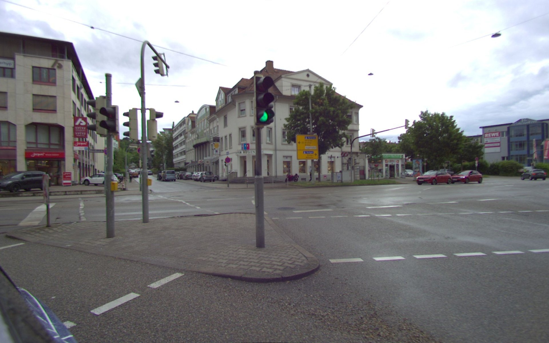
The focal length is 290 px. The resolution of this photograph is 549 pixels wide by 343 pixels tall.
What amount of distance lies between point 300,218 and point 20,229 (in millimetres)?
7974

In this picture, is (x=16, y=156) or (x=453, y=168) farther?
(x=453, y=168)

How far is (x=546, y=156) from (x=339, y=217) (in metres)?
77.0

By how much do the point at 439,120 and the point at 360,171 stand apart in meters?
13.6

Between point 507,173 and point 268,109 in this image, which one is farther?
point 507,173

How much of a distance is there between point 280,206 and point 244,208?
1566mm

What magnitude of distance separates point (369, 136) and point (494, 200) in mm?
17609

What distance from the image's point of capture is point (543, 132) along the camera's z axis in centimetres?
7492

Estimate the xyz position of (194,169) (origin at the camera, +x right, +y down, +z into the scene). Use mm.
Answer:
(-18467, -114, 69548)

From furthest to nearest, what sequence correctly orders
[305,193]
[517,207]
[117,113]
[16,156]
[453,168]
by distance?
1. [453,168]
2. [16,156]
3. [305,193]
4. [517,207]
5. [117,113]

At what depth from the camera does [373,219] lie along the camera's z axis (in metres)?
8.40

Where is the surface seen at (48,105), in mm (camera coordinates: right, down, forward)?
(-24864, -7115, 32010)

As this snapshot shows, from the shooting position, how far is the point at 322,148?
99.6ft

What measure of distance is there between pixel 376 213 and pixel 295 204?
12.1ft

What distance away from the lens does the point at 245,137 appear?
42.0 m

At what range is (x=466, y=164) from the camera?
6691cm

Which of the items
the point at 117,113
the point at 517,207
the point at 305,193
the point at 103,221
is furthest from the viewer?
the point at 305,193

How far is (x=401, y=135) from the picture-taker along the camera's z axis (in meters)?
76.5

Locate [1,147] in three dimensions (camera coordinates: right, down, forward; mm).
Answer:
(-28484, -2402, 30213)

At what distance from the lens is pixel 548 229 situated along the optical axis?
6726 mm

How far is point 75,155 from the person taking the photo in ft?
110

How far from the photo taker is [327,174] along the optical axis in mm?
41453
